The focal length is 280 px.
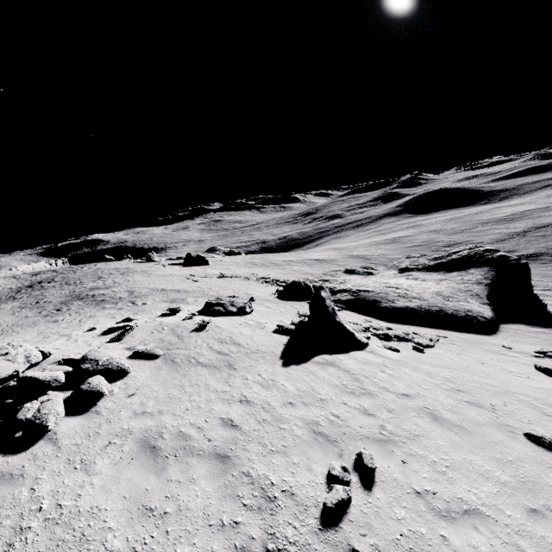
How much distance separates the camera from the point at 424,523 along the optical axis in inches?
218

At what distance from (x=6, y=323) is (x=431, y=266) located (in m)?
46.9

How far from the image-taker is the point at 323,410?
8.64 metres

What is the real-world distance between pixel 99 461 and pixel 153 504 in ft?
5.75

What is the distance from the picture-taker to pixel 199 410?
8086 millimetres

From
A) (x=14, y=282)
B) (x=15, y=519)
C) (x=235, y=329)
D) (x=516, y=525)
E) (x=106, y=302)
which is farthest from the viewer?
(x=14, y=282)

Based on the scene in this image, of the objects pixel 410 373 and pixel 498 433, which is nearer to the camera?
pixel 498 433

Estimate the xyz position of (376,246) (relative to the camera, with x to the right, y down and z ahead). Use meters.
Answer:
(26.53, -7.86, 72.88)

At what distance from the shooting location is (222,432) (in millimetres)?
7344

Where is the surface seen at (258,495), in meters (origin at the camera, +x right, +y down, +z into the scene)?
(-0.37, 4.59, 5.77)

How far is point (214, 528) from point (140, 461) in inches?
91.4

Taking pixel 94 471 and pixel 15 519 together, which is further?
pixel 94 471

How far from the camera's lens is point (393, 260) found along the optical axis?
54.5 metres

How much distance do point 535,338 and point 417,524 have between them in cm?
2087

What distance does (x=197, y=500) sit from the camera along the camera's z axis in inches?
218

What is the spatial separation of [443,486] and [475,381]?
705 cm

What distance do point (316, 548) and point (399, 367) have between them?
28.8 feet

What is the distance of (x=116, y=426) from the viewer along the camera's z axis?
7.23 metres

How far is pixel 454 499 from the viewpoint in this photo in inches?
239

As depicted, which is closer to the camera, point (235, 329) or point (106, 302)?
point (235, 329)

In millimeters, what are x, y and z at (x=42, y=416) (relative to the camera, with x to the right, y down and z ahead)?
(-5726, 3440, 6773)

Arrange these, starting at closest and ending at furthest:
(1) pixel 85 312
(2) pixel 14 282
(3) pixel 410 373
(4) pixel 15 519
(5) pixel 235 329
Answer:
1. (4) pixel 15 519
2. (3) pixel 410 373
3. (5) pixel 235 329
4. (1) pixel 85 312
5. (2) pixel 14 282

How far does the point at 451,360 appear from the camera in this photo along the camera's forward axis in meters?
14.2
